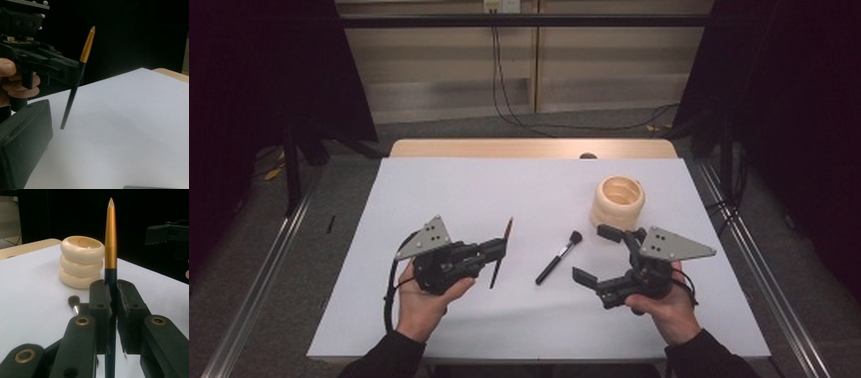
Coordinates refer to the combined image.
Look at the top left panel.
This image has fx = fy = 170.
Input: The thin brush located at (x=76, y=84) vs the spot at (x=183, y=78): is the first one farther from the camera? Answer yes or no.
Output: No.
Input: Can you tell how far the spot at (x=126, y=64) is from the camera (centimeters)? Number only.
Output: 143.6
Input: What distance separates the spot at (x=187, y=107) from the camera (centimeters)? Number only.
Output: 38.6
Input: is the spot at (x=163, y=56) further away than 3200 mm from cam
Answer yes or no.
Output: No.
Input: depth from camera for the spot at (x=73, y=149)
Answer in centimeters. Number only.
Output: 32.5
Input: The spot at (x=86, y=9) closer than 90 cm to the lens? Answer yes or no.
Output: No.
